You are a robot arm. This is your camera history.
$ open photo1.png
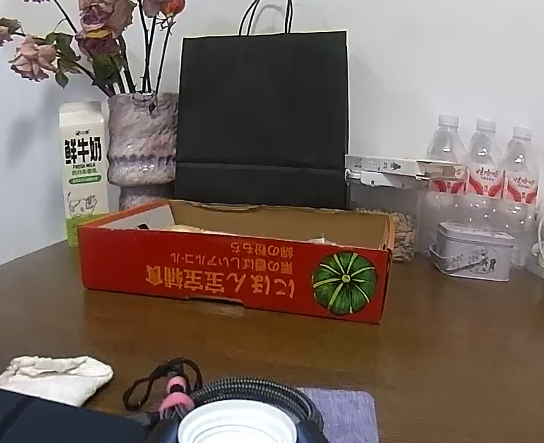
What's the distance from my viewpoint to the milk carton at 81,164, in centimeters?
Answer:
69.2 cm
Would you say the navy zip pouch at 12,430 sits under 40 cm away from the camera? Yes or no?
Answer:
yes
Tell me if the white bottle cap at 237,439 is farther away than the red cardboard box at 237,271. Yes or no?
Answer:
no
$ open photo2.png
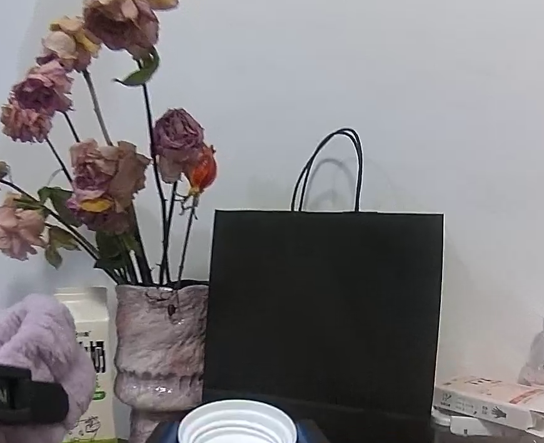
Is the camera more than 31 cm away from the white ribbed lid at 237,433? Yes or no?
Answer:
no
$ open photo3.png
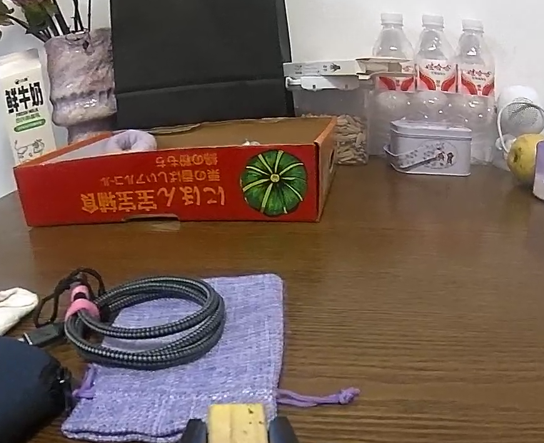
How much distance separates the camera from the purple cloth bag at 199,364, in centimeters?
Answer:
21.4 cm
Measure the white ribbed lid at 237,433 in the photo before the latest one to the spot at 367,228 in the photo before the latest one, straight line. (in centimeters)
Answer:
35.7 cm
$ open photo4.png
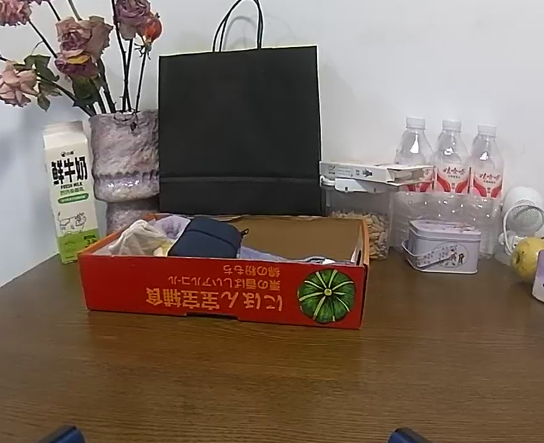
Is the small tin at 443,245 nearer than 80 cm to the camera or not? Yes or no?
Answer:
yes
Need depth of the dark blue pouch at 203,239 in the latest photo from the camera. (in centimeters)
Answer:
54.9 cm
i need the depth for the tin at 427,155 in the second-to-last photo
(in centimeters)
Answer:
59.2 cm
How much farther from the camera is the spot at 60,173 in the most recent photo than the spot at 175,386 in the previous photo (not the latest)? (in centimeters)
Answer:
50.7 cm
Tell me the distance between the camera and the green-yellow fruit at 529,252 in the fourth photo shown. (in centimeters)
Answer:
60.8 cm
